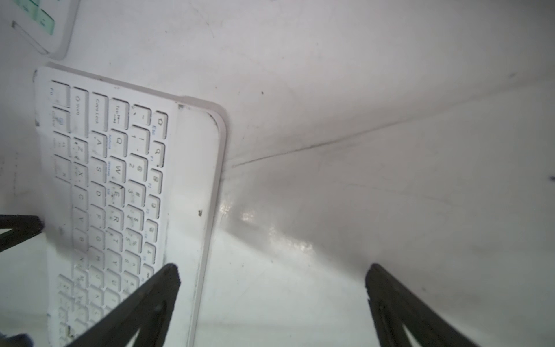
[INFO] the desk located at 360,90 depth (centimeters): 9
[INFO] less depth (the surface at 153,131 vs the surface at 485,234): surface at 485,234
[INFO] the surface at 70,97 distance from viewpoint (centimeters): 13
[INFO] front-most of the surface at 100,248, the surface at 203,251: surface at 203,251
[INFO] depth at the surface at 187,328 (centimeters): 14
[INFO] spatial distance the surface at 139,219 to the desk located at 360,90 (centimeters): 15
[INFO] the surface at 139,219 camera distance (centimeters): 13
